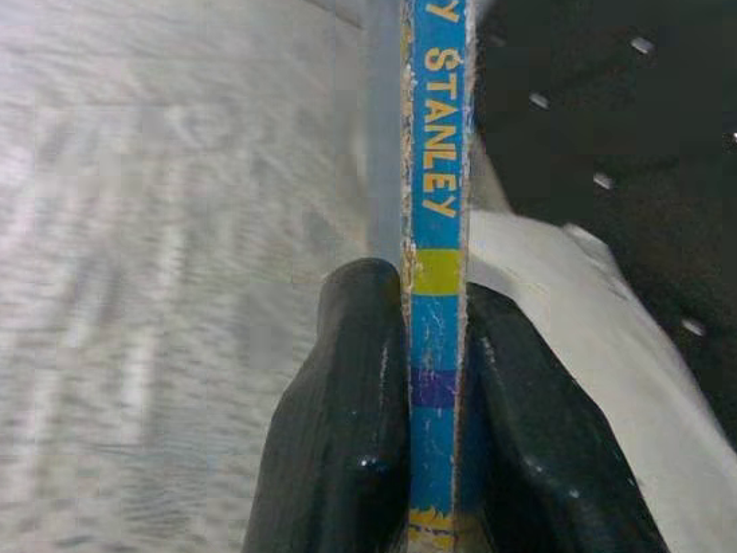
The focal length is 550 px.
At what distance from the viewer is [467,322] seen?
7.5 centimetres

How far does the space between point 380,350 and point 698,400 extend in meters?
0.575

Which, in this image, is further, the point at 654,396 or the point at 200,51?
the point at 200,51

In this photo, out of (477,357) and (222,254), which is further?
(222,254)

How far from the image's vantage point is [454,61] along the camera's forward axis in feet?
0.232

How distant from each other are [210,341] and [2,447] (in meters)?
0.176

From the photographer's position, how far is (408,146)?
0.240 feet

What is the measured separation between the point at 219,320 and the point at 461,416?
0.485m

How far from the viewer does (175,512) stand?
398mm

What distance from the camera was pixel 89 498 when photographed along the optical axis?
1.235 feet

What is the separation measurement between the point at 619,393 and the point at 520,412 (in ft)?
1.615

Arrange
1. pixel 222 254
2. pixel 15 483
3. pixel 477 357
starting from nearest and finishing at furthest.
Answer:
pixel 477 357, pixel 15 483, pixel 222 254

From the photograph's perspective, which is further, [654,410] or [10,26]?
[10,26]

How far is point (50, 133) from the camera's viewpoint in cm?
57.7

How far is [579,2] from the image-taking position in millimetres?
999

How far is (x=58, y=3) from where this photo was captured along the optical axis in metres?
0.739

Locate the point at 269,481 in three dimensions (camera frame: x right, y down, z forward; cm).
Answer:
(-1.1, 2.2, 6.1)

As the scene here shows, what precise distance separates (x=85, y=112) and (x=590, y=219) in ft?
2.351

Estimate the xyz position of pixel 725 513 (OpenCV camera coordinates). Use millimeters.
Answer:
(298, 197, 452)

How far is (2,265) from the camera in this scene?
455mm

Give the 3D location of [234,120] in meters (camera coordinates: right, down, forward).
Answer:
(-0.189, -0.221, 0.771)

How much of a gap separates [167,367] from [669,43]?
0.829m

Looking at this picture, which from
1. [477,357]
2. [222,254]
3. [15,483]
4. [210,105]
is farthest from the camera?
[210,105]
